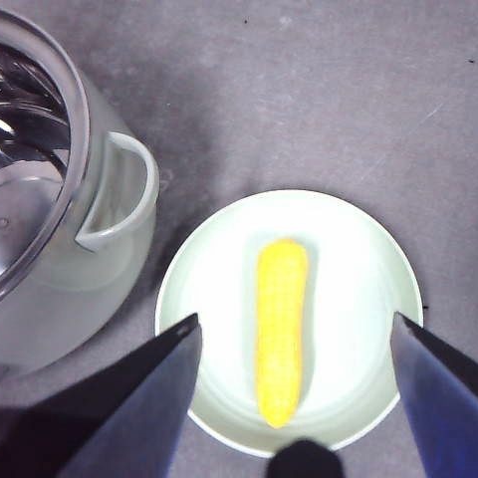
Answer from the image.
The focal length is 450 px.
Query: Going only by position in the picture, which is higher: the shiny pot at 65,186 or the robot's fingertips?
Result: the shiny pot at 65,186
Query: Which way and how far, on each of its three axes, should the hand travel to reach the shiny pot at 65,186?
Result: 5.0 in to the left, 0.4 in up, 4.9 in forward
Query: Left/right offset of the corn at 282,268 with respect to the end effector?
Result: 0.4 in to the left
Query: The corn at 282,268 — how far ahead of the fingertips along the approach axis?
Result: 7.3 in
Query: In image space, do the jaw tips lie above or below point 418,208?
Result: below
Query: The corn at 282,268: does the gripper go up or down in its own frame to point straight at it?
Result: down
